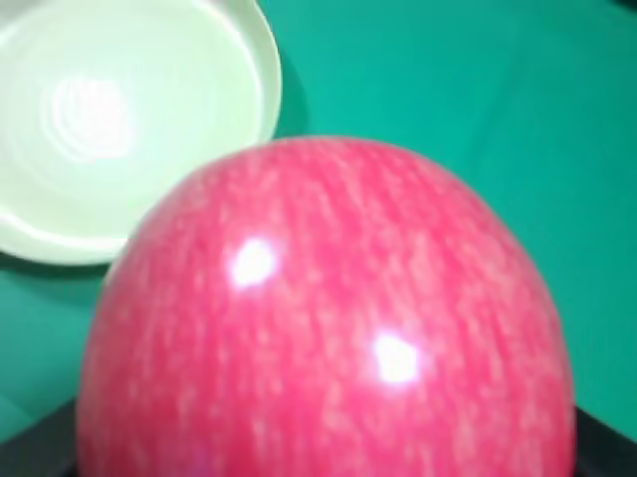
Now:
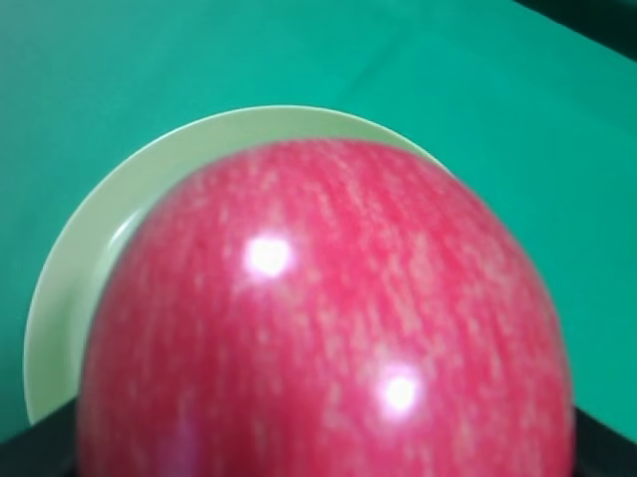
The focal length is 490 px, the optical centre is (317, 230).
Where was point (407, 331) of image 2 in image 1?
moved
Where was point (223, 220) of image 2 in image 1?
moved
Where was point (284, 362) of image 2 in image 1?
moved
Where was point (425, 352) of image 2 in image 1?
moved
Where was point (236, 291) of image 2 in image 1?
moved
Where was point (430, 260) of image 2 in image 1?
moved
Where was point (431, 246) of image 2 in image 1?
moved
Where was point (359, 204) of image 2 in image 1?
moved
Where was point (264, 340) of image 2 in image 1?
moved
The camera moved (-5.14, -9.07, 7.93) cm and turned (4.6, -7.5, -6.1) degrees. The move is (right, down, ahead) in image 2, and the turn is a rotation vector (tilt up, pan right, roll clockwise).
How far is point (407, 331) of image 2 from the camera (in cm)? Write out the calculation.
In image 1: it moved, so can't triangulate
Estimated depth ~ 5.8 cm
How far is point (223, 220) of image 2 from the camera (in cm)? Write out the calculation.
In image 1: it moved, so can't triangulate
Estimated depth ~ 6.5 cm
